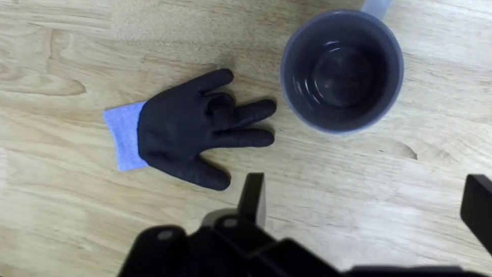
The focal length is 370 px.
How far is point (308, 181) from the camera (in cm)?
40.1
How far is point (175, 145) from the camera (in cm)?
39.8
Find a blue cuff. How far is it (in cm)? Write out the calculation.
Position in the image: (119, 116)
Edge pixels: (123, 106), (135, 168)
Span in pixels = sqrt((135 - 123)^2 + (168 - 106)^2) = 63 px
Real span: about 7.2 cm
Depth = focal length * real span / span in pixels = 370 * 7.2 / 63 = 42.3 cm
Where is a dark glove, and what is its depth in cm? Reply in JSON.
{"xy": [193, 122], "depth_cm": 38.9}
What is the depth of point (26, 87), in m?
0.429
